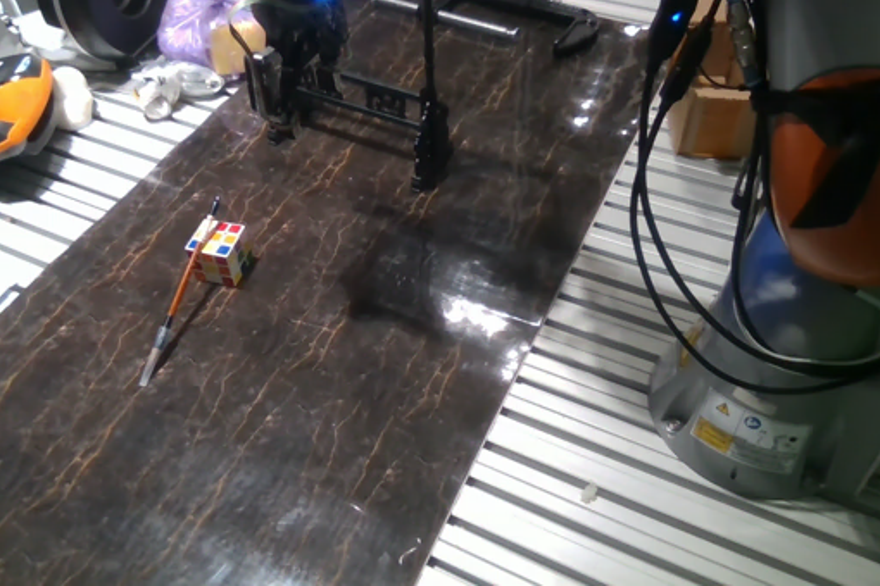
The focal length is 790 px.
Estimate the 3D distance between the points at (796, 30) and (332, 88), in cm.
50.1
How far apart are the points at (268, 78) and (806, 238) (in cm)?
47.0
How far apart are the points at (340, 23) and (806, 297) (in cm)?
51.6
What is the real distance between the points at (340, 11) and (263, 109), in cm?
13.9
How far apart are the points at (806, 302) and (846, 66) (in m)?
0.161
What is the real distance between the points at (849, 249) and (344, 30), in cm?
53.2
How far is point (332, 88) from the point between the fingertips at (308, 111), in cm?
4.3
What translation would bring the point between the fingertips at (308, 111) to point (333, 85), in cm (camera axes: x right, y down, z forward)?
2.5, -3.1, 1.8
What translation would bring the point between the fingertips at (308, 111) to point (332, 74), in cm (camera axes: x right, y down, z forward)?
2.5, -4.0, 0.8
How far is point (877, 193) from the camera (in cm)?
46.5
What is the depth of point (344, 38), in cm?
82.6
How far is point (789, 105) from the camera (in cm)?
48.4
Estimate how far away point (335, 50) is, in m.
0.818
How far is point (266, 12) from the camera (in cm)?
71.3
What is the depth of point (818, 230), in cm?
49.2
